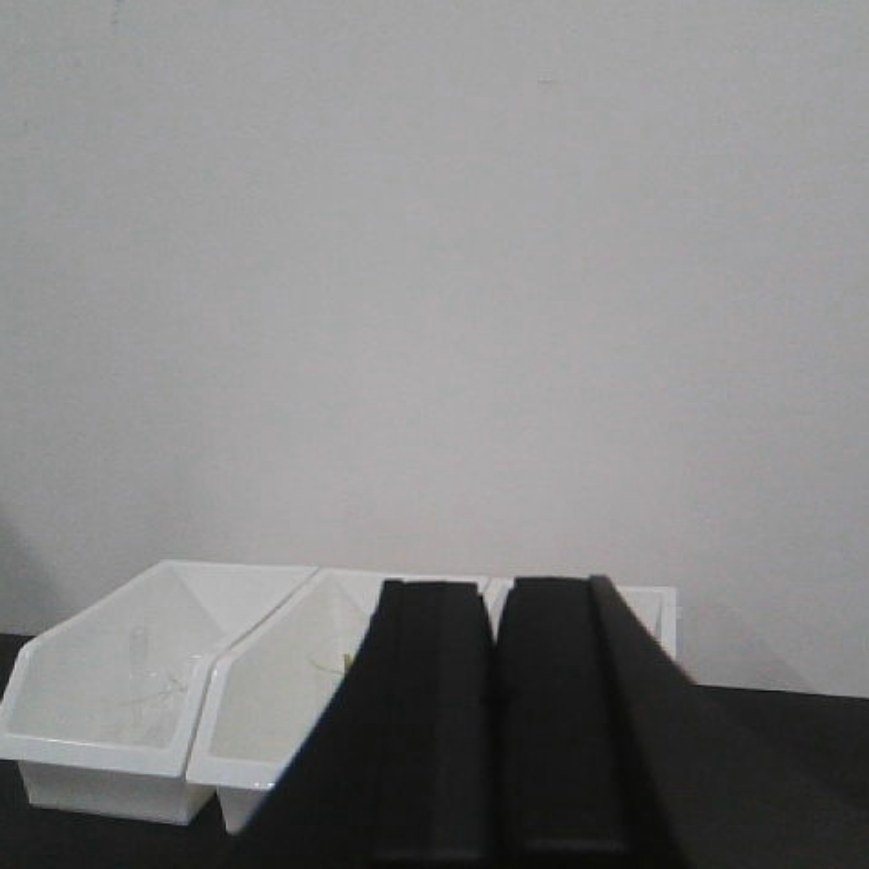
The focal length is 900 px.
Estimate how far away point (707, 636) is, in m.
0.799
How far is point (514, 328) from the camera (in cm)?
79.2
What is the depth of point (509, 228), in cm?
77.8
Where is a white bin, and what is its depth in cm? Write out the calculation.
Position in the image: (102, 696)
Edge pixels: (75, 809), (190, 563)
Span in pixels = sqrt((190 - 75)**2 + (809 - 563)**2) = 272 px
True span ~ 23.8 cm
Distance = focal length * true span / span in pixels = 900 * 23.8 / 272 = 78.8 cm
